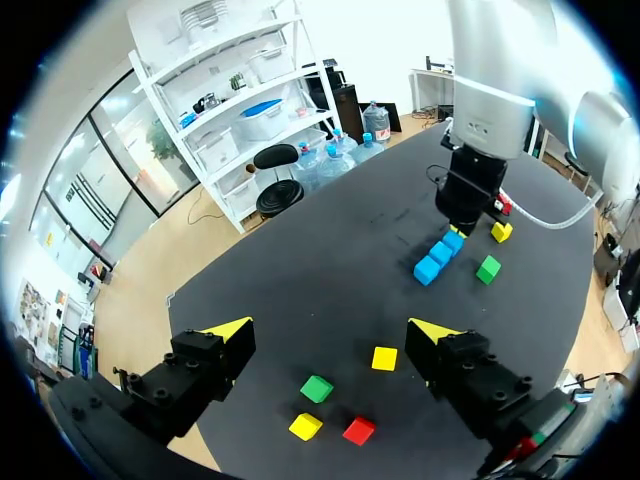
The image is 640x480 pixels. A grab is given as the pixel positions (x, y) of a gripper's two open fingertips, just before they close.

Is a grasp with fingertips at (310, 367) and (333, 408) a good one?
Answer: Yes

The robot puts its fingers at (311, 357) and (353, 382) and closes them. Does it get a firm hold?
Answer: No

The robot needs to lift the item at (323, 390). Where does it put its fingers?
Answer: [[305, 378], [334, 399]]

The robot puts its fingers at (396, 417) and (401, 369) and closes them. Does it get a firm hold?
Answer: No

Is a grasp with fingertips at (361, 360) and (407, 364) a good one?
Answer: Yes

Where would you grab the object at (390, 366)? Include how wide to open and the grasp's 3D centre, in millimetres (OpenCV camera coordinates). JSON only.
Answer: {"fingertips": [[367, 358], [402, 362]], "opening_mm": 50, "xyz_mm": [76, 161, 254]}

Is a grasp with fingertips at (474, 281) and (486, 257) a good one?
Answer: No

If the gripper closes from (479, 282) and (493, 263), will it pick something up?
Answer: Yes

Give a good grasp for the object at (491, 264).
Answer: [[473, 267], [499, 274]]

